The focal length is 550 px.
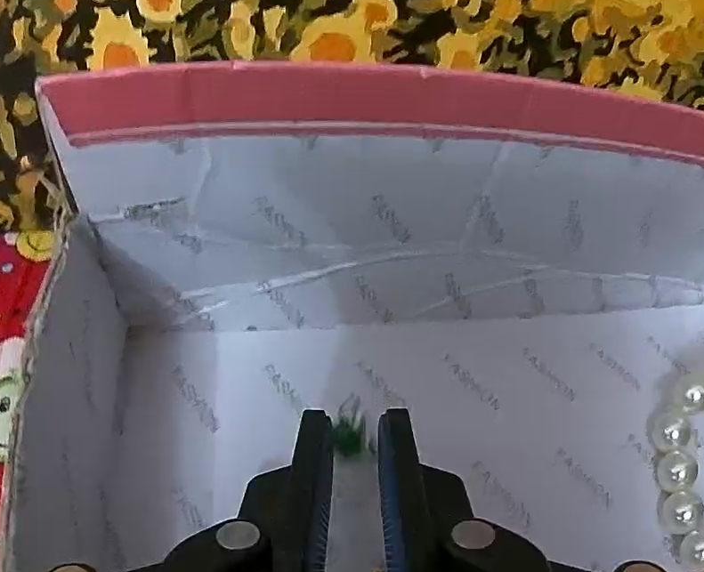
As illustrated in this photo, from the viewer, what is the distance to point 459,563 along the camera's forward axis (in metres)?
0.074

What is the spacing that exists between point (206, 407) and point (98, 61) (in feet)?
0.350

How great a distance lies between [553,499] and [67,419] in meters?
0.128

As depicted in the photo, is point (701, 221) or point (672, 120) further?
point (701, 221)

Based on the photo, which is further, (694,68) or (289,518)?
(694,68)

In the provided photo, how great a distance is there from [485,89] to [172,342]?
4.42 inches

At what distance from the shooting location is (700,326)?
0.187 metres

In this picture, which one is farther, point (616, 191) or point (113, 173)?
point (616, 191)

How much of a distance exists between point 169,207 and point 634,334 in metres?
0.160

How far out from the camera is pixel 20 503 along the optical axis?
0.259 ft

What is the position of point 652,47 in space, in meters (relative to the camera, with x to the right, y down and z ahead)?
(0.105, -0.083, 0.158)

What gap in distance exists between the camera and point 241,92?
0.097m

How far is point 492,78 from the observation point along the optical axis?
0.101 m

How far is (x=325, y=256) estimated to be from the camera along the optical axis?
14.6cm

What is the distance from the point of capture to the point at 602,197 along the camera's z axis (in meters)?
0.137

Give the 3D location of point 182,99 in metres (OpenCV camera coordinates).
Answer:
(-0.032, -0.035, 0.095)

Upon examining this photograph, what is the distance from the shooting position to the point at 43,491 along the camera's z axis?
90 millimetres

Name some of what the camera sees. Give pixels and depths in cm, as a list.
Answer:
- green bead [349, 432]: 14.6 cm
- white box [460, 290]: 16.7 cm
